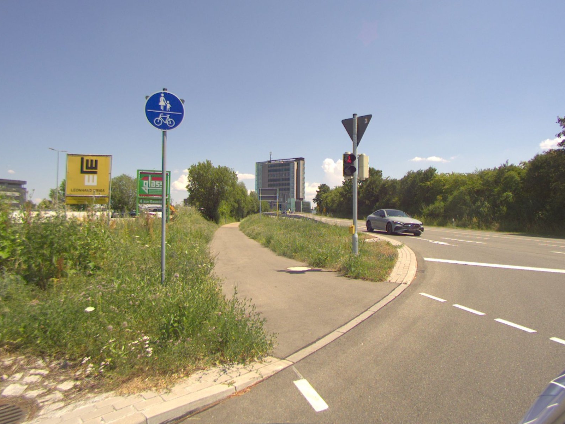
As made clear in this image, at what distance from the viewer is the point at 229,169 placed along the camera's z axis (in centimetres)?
4818

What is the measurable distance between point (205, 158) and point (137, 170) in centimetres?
2588

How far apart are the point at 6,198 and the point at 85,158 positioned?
4.07 m

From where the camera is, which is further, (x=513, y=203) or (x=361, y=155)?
(x=513, y=203)

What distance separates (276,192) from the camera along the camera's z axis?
39.2 metres

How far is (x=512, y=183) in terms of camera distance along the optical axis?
121 ft

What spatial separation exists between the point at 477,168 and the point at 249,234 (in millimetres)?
35634

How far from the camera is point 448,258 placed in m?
9.74

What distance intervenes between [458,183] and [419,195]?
762 cm

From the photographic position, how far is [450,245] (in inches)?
524

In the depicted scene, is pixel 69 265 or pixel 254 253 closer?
pixel 69 265

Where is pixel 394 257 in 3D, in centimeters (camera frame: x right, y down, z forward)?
(276, 108, 864)

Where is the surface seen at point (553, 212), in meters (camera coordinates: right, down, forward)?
(23.42, 0.02, 30.44)

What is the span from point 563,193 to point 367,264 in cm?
3351

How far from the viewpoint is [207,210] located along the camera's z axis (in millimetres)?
45955

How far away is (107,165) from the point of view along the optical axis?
1060 centimetres

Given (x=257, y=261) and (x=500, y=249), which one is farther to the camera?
(x=500, y=249)

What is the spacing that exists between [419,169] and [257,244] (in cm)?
4334

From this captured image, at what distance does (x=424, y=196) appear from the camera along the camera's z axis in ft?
174

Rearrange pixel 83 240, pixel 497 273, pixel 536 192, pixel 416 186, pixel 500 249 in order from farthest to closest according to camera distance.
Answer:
pixel 416 186, pixel 536 192, pixel 500 249, pixel 497 273, pixel 83 240

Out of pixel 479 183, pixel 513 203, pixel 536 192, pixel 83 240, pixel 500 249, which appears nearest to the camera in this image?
pixel 83 240

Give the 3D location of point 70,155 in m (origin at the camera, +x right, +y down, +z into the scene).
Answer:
(-6.34, -1.64, 10.44)

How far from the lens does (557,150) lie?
94.0 ft
